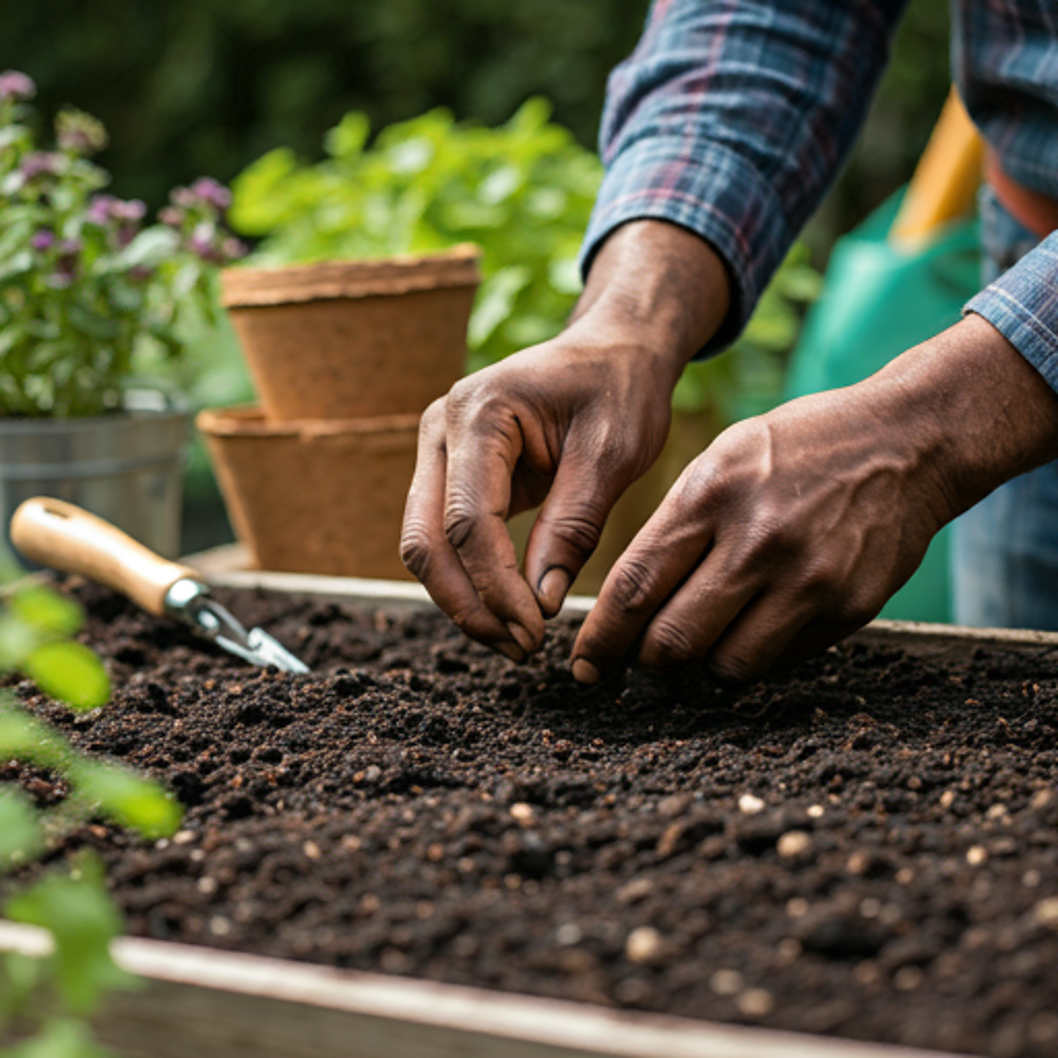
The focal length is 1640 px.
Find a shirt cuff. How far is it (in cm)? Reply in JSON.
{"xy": [699, 209], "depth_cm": 80.4}
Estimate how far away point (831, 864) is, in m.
0.583
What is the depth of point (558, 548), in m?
0.712
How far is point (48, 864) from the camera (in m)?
0.606
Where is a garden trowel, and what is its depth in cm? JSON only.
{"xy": [137, 575], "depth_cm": 79.6}
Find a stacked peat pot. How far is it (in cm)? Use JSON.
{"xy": [335, 403], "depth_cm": 94.8}
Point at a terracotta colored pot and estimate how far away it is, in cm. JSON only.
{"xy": [354, 333], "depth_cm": 93.3}
